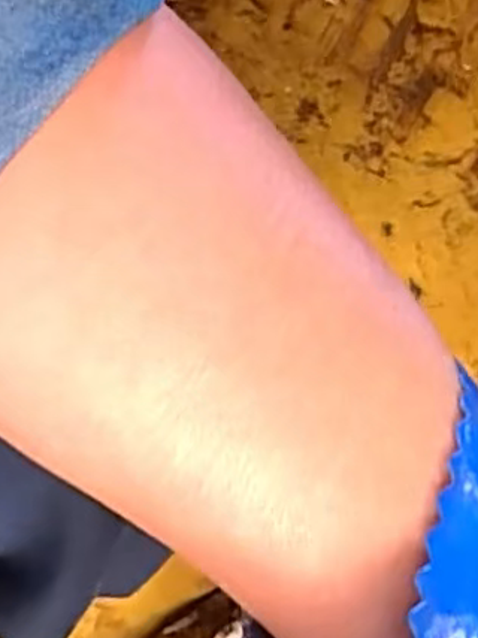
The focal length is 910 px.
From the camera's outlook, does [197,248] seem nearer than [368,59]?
Yes

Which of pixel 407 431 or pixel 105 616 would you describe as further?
pixel 105 616

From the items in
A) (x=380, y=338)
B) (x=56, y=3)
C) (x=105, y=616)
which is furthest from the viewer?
(x=105, y=616)

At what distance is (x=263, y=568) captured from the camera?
0.528ft

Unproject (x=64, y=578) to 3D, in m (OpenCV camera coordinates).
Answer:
(-0.046, 0.069, 0.256)

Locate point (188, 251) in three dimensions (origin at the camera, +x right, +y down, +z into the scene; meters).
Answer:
(-0.008, -0.012, 0.156)

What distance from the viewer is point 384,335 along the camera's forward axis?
6.57 inches

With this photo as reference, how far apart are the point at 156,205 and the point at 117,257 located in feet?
0.036

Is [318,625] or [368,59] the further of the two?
[368,59]

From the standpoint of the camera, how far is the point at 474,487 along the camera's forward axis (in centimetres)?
15.8

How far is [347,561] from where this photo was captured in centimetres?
15.6

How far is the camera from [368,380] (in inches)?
6.34

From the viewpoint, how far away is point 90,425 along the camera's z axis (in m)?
0.160

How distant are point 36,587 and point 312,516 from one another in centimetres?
13.2

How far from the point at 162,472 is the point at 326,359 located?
0.034 meters

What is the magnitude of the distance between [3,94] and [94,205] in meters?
0.022

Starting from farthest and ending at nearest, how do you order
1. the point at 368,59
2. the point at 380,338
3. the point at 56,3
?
1. the point at 368,59
2. the point at 380,338
3. the point at 56,3

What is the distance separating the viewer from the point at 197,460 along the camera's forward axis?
0.158m

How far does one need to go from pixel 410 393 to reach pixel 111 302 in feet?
0.180

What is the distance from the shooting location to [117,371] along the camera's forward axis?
6.12 inches

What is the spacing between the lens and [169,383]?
15.5 cm

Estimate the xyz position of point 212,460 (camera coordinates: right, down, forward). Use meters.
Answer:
(-0.004, 0.024, 0.157)

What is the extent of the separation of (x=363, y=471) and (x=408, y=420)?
12mm
